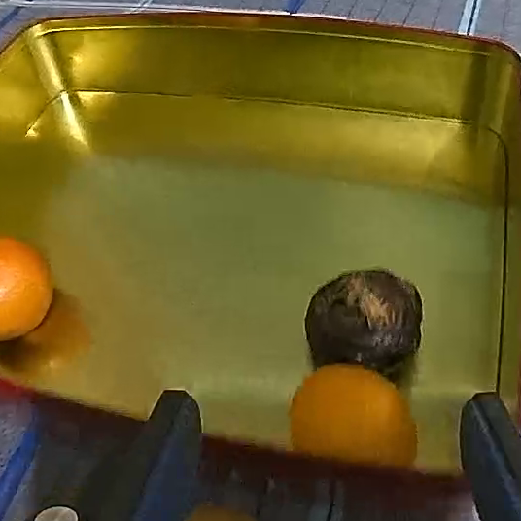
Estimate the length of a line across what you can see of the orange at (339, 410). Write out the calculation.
Actual size ≈ 3.4 cm
Endpoints: (291, 405), (413, 420)
Size in the image = √((413 - 291)² + (420 - 405)²) = 123 px
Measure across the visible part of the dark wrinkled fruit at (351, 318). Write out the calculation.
Actual size ≈ 3.7 cm
Endpoints: (306, 312), (420, 329)
Size in the image = √((420 - 306)² + (329 - 312)²) = 115 px
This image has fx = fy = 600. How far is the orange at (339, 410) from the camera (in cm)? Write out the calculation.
Depth = focal length · actual size / size in the image = 600 · 3.4 / 123 = 16.6 cm
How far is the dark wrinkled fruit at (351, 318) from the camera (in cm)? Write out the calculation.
Depth = focal length · actual size / size in the image = 600 · 3.7 / 115 = 19.3 cm
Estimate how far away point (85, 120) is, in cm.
28.4
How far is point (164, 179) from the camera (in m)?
0.26
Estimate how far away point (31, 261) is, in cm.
19.8
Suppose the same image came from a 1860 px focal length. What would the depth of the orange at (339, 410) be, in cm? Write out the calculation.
Depth = focal length · actual size / size in the image = 1860 · 3.4 / 123 = 51.4 cm
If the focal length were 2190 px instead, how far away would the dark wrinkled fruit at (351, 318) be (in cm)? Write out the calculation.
Depth = focal length · actual size / size in the image = 2190 · 3.7 / 115 = 70.5 cm
